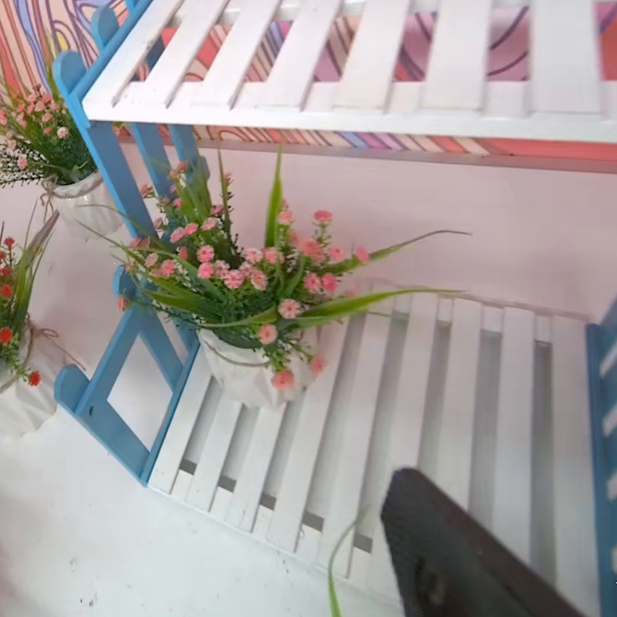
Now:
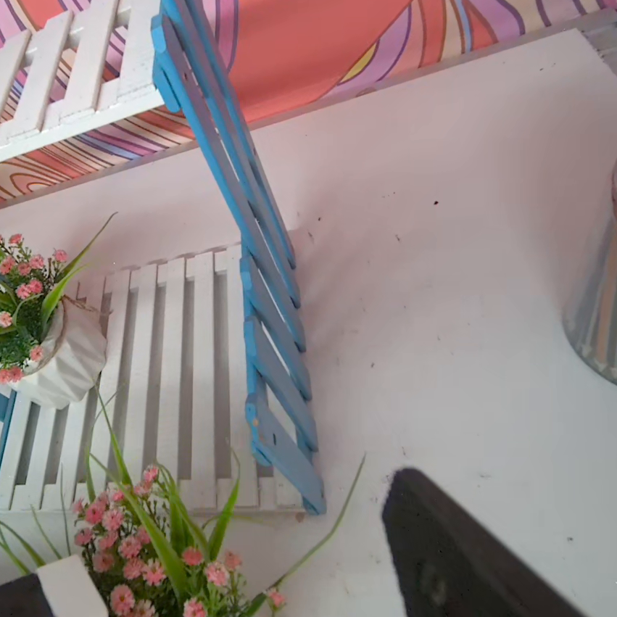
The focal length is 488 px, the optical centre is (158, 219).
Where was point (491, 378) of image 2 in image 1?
out of view
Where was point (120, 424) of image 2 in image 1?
[325, 462]
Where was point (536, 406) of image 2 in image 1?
out of view
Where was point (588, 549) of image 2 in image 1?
out of view
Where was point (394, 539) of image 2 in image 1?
on the gripper
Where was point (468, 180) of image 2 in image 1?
out of view
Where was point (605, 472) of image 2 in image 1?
out of view
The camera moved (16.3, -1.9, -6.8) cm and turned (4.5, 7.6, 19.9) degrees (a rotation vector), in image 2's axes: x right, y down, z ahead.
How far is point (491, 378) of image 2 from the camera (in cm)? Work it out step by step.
In image 1: out of view, so can't triangulate
Estimated depth ≈ 34.2 cm
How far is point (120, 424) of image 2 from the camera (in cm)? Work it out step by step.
In image 1: (325, 462)
Lens distortion: small, but non-square pixels can throw off triangulation
Estimated depth ≈ 43.5 cm
